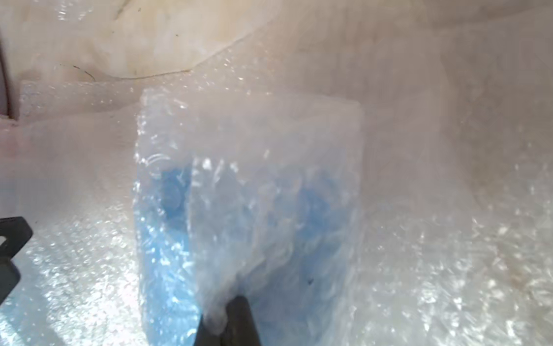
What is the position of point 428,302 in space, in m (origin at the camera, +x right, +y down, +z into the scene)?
(0.071, 0.057, 0.180)

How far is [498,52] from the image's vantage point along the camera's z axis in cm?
17.3

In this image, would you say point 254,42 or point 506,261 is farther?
point 254,42

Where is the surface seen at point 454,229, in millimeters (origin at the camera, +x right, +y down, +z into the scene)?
(83, 24, 178)

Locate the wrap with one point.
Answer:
(238, 258)

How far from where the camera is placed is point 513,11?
0.17m

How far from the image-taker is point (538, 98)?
16.8 cm

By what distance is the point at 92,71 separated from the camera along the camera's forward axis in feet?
1.05

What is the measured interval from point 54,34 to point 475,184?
434mm

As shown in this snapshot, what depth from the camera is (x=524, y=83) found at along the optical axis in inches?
6.67

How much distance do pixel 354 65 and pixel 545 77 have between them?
3.27 inches

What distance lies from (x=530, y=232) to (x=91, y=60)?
0.37 m

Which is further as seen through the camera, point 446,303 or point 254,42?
point 254,42

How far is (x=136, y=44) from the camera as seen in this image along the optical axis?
0.29m

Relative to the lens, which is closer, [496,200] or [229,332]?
[229,332]

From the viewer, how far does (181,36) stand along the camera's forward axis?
10.32 inches

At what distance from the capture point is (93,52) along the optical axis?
31.8cm

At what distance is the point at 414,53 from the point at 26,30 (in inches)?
18.42
